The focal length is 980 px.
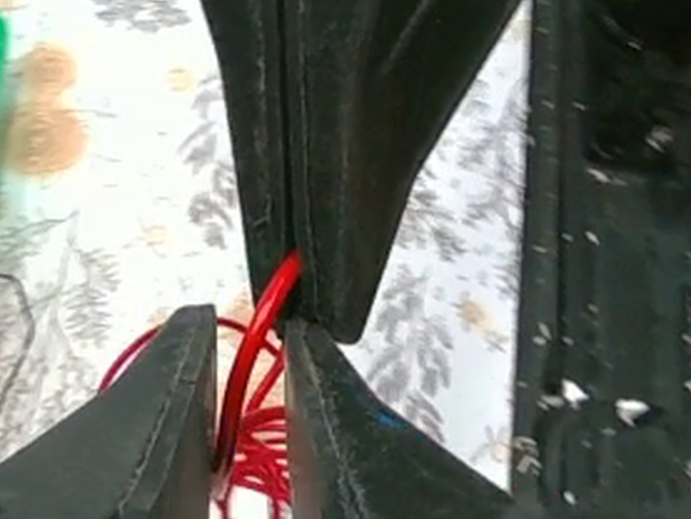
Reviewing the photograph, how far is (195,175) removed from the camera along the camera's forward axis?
1.510ft

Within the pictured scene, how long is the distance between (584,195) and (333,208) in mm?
380

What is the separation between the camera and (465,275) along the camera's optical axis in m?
0.459

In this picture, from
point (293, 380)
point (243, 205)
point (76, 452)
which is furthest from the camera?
point (243, 205)

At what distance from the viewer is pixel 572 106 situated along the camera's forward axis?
51.8 centimetres

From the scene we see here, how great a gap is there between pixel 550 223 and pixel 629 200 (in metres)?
0.044

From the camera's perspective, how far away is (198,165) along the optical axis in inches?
18.22

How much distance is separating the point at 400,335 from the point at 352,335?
0.967ft

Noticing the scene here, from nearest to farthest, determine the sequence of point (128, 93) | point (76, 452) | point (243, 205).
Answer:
point (76, 452) → point (243, 205) → point (128, 93)

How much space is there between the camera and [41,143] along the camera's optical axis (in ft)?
1.491

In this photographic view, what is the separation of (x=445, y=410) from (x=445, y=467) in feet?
1.129

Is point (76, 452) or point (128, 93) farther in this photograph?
point (128, 93)

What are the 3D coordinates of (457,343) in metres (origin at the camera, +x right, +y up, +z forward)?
(0.049, -0.037, 0.443)

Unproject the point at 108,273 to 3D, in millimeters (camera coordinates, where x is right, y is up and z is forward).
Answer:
(-106, -6, 430)

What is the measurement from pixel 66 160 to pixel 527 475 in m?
0.251

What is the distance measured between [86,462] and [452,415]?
352 mm

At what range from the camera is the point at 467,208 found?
1.563 ft

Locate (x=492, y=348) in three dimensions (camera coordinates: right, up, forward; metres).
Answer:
(0.064, -0.039, 0.445)

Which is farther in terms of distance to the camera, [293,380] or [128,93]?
[128,93]

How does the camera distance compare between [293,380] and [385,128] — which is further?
[385,128]

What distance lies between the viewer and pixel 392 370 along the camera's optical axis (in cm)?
43.1

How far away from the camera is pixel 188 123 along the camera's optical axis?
1.553 ft

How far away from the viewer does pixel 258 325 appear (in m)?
0.138
